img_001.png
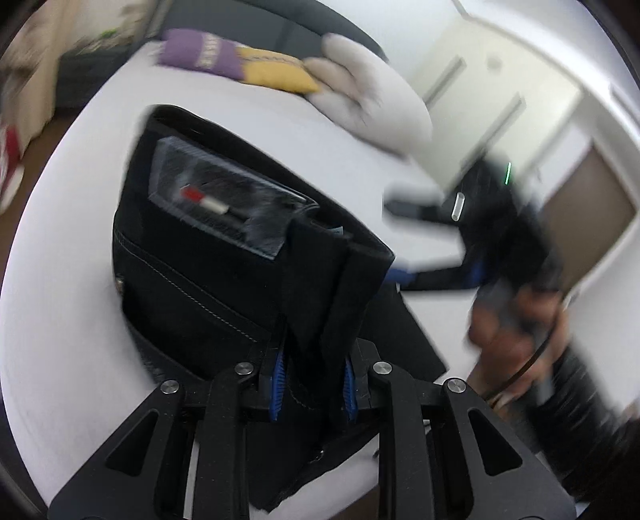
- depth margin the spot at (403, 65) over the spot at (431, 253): 127.0 cm
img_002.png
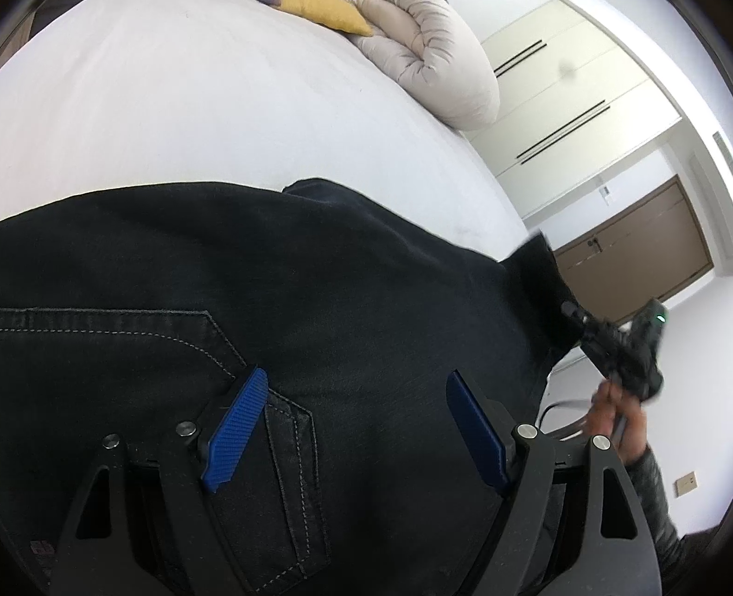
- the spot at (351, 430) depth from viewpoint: 13.4 cm
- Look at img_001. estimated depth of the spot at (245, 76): 88.1 cm
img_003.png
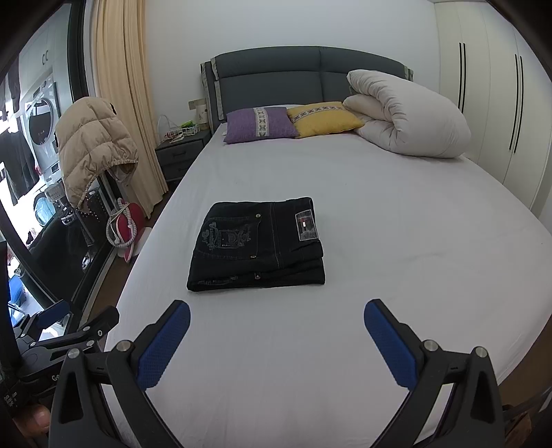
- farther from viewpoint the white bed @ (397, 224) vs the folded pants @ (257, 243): the white bed
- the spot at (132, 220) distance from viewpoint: 116.8 cm
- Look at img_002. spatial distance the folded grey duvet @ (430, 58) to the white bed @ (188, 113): 94.1 cm
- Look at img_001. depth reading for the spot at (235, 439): 4.8 cm
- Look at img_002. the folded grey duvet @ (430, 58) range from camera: 70.5 cm
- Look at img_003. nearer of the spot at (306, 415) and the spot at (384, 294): the spot at (306, 415)
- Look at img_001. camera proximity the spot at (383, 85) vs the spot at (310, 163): the spot at (310, 163)
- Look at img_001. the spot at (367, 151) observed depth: 104.1 cm
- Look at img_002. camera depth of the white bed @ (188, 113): 14.5 cm
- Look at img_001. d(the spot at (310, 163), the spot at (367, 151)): 54.2 cm
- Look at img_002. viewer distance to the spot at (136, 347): 8.2 cm
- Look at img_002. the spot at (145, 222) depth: 9.9 cm
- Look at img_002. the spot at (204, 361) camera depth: 10.0 cm
